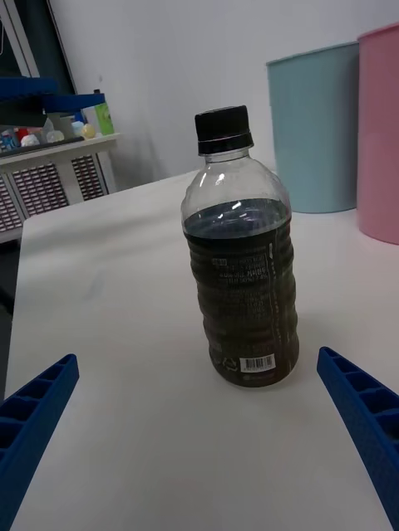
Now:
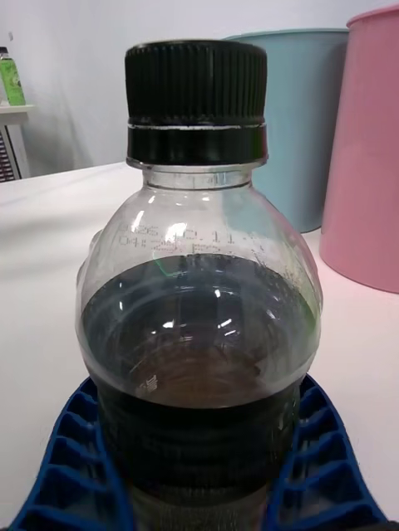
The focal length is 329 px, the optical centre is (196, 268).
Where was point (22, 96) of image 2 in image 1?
[111, 126]
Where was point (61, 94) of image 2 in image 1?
[142, 120]
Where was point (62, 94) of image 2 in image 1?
[143, 120]
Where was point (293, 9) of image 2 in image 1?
[331, 25]
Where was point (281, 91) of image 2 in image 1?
[313, 97]
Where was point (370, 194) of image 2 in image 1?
[384, 169]
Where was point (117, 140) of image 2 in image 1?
[190, 154]
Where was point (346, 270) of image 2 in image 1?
[373, 236]
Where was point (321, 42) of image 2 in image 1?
[342, 55]
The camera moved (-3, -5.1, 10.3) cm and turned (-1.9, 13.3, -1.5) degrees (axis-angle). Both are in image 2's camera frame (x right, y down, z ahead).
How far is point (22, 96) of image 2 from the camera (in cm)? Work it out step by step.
In image 1: (111, 126)
Lens distortion: small
With the camera's turn undone = (111, 126) rotated by (1.9, -13.3, 1.5) degrees = (25, 95)
Shift in x = 25 − 22 = 3 px, too small to triangulate
Depth ≈ 133.5 cm
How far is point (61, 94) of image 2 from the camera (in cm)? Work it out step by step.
In image 1: (142, 120)
Lens distortion: small
With the camera's turn undone = (142, 120) rotated by (1.9, -13.3, 1.5) degrees = (62, 93)
Shift in x = 62 − 61 = 1 px, too small to triangulate
Depth ≈ 138.3 cm
